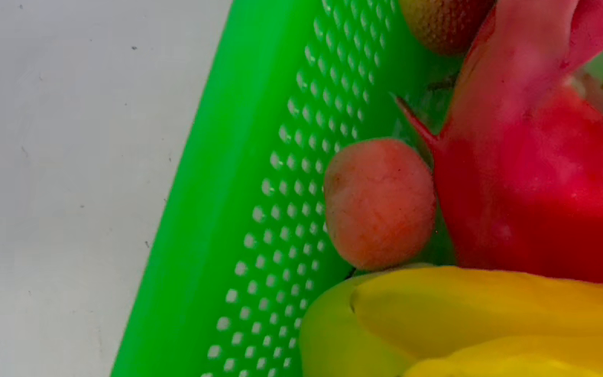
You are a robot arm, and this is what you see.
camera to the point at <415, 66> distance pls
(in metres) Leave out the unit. 0.220
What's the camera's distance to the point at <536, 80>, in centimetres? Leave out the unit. 13.0
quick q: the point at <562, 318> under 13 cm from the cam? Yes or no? yes
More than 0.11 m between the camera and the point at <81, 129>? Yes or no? yes
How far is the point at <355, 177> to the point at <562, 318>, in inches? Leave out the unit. 3.1
